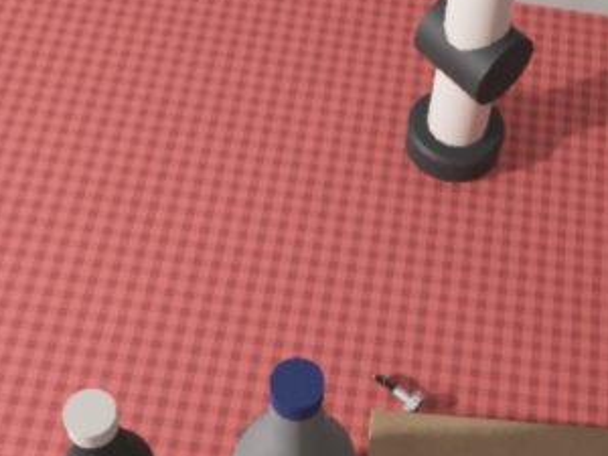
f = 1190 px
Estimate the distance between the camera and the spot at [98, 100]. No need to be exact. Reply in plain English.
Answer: The spot at [98, 100] sits 1112 mm from the camera.
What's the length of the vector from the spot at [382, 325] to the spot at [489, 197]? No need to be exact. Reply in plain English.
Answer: The vector from the spot at [382, 325] to the spot at [489, 197] has a length of 165 mm.
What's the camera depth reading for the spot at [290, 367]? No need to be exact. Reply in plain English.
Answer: The spot at [290, 367] sits 641 mm from the camera.
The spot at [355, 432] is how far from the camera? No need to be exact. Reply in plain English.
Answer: Measured from the camera, the spot at [355, 432] is 943 mm away.
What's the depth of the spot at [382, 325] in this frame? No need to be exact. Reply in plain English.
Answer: From the lens, the spot at [382, 325] is about 994 mm away.
